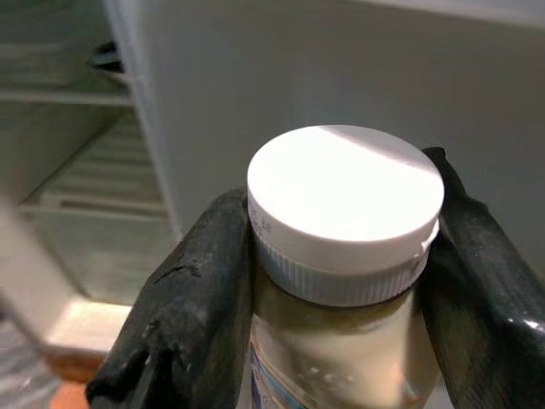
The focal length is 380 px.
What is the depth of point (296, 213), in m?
0.063
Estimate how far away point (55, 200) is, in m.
0.539
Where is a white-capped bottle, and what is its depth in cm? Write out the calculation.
Pixel: (346, 198)
Opposite edges: (262, 267), (423, 267)
Size in pixels = 423 − 262 = 161 px
Actual size ≈ 2.9 cm
Distance from the camera = focal length × actual size / size in pixels = 380 × 2.9 / 161 = 6.8 cm
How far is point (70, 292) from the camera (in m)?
0.661
